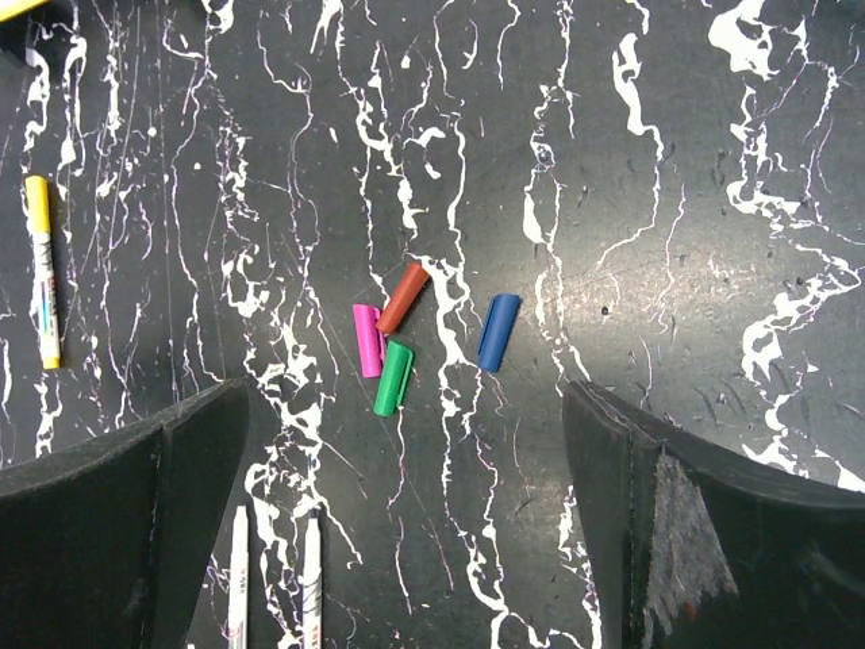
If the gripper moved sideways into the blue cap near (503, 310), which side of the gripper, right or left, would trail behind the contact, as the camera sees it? left
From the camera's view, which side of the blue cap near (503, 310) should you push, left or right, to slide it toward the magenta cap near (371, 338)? right
